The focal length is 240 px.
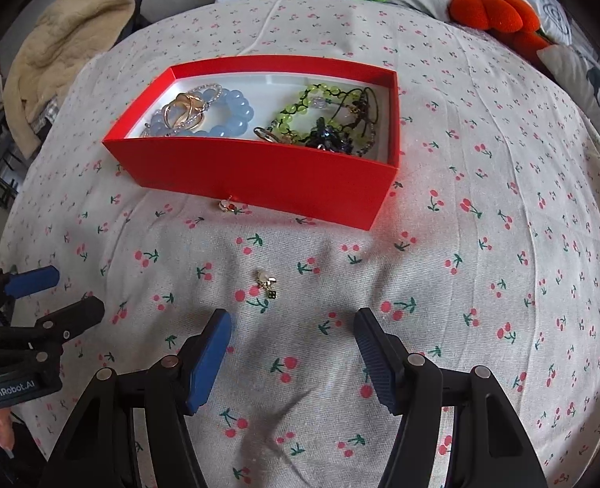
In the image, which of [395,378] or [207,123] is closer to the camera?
[395,378]

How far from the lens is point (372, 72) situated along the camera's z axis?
4.90 inches

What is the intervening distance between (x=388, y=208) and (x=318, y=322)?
0.08m

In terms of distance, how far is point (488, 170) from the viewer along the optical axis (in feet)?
0.49

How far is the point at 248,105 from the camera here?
0.433ft

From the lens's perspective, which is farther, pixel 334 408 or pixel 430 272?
pixel 430 272

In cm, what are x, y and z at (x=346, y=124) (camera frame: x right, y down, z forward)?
(2.6, -6.6, 12.1)

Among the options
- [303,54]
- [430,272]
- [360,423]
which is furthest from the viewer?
[303,54]

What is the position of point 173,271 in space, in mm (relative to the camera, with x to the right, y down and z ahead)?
(-78, 16, 133)

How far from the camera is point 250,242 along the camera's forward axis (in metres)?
0.14

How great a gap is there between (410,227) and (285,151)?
0.09 m

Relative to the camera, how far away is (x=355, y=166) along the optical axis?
93mm

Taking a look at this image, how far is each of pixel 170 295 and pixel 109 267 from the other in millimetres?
62

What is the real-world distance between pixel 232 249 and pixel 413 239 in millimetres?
104

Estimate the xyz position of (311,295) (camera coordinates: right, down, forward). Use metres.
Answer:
(0.006, 0.027, 0.124)

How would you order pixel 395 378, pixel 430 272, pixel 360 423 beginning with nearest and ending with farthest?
pixel 395 378
pixel 360 423
pixel 430 272

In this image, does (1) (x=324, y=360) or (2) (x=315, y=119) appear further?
(2) (x=315, y=119)

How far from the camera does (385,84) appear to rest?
0.13 meters

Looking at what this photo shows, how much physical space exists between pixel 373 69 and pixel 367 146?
68 millimetres

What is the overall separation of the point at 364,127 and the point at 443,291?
0.10 metres

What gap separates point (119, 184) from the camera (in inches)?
6.31

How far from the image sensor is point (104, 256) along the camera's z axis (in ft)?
0.45

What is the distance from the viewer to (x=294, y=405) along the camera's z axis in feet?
0.32
